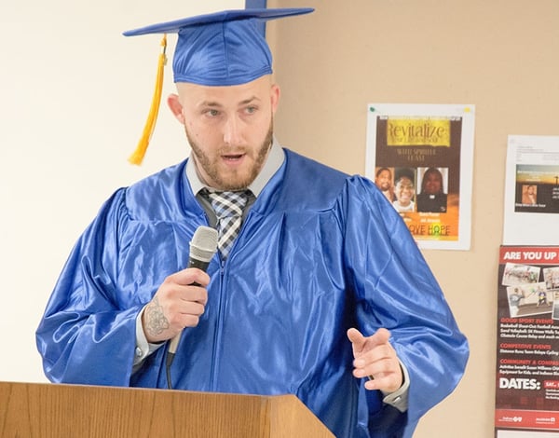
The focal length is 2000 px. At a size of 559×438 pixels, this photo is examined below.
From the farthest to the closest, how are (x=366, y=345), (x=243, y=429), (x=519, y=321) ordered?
(x=519, y=321) → (x=366, y=345) → (x=243, y=429)

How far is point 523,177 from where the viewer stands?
6216 millimetres

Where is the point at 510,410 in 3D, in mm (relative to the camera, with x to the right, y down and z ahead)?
(706, 586, 6111)

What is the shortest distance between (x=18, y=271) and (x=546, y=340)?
1658 mm

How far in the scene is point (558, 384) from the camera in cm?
613

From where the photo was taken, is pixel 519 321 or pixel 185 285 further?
pixel 519 321

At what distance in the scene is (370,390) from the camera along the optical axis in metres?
3.82

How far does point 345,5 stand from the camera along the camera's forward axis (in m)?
6.42

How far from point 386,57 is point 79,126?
3.29ft

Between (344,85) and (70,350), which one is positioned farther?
(344,85)

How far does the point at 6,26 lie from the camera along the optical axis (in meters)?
6.34

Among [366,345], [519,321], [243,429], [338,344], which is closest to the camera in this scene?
[243,429]

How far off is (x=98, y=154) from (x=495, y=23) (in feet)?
4.30

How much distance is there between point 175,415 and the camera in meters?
2.47

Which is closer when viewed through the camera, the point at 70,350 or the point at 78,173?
the point at 70,350

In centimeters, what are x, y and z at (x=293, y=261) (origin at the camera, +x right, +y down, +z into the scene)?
(3, 9, 407)

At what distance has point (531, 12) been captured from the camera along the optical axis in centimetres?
624

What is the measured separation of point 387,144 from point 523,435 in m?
1.01

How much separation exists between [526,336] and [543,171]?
518 mm

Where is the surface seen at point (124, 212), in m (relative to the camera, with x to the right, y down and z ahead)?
(-0.34, -0.01, 4.41)

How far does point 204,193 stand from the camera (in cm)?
427

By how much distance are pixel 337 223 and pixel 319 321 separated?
0.26 m

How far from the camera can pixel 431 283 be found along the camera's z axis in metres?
4.07
